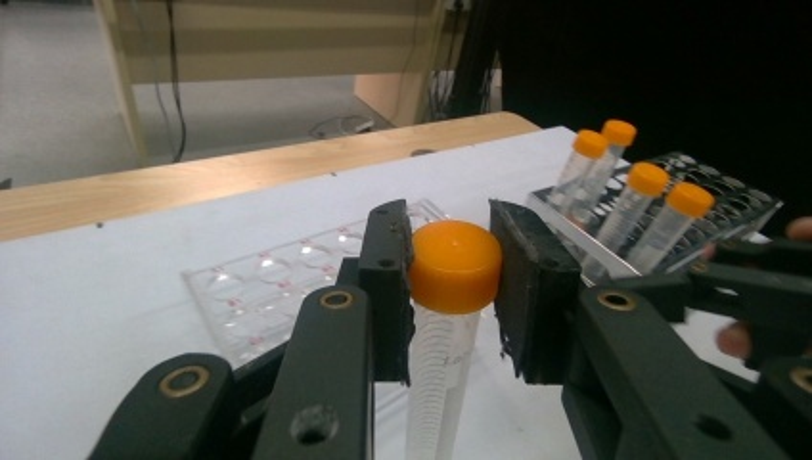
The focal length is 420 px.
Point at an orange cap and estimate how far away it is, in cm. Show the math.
Position in the image: (688, 198)
Opposite edges: (681, 213), (698, 187)
Span in pixels = sqrt((698 - 681)^2 + (213 - 187)^2) = 31 px
Real span: about 1.7 cm
Depth = focal length * real span / span in pixels = 420 * 1.7 / 31 = 23.0 cm
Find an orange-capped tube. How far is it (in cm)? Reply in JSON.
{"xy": [437, 368], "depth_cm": 9.9}
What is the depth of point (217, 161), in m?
0.437
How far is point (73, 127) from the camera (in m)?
1.650
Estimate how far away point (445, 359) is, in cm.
9.8
